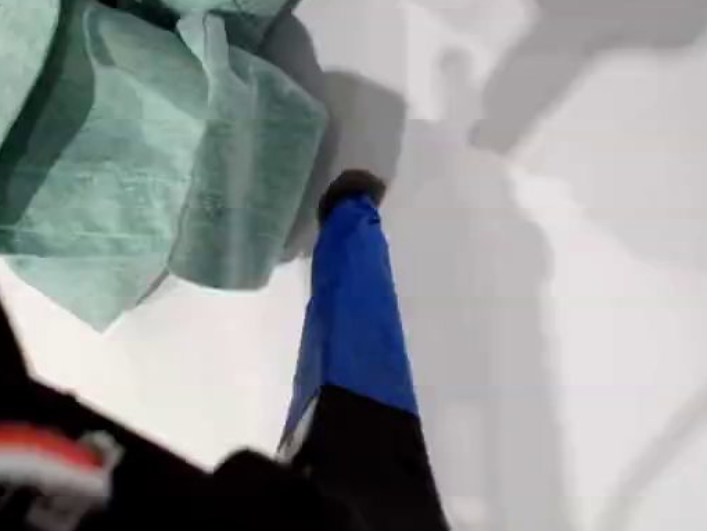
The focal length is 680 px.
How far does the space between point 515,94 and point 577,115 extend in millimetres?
22

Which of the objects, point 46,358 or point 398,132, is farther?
point 46,358

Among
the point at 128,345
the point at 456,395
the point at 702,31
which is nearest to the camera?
the point at 702,31

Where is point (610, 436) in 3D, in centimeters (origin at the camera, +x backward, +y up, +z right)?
(-23.8, -5.8, 8.7)

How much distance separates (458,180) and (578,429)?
96 mm

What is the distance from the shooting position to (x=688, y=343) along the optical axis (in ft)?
0.738

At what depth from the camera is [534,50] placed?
0.756 feet

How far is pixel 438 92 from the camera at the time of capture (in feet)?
0.805

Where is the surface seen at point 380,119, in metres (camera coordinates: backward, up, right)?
(-0.255, 0.055, 0.010)

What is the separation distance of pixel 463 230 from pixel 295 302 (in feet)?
0.252

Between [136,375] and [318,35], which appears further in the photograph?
[136,375]

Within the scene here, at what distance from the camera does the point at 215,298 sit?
297mm

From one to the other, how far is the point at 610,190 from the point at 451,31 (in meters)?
0.077

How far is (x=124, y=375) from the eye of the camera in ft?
1.065

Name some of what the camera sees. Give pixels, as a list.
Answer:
- shirt (160,182)

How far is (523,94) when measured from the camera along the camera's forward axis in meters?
0.234

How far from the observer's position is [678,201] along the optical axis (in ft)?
0.722

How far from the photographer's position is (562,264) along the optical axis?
0.776 feet
